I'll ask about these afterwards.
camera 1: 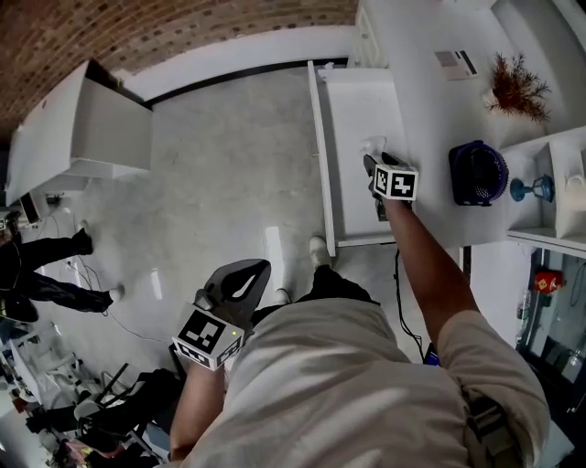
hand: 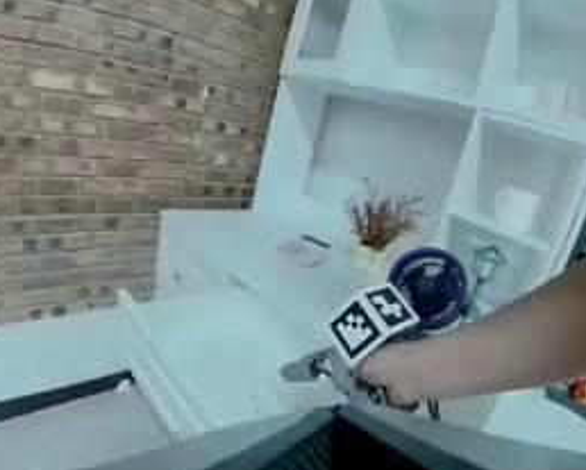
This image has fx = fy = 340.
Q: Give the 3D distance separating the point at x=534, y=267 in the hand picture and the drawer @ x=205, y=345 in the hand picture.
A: Around 77.1 cm, point to point.
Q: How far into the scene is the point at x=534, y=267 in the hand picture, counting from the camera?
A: It's roughly 69.0 cm from the lens.
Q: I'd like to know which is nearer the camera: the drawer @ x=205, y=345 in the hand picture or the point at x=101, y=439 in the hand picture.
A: The drawer @ x=205, y=345 in the hand picture sits closer.
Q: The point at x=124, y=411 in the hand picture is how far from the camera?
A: The depth is 115.3 cm.
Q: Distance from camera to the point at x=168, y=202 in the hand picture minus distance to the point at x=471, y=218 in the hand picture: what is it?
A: Looks like 44.6 cm.
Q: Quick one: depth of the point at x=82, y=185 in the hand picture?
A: About 97.4 cm from the camera.
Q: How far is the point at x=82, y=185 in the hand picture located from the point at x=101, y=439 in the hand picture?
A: 85.8 cm or so.
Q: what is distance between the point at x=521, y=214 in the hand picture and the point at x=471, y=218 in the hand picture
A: Best guess: 12.0 cm.
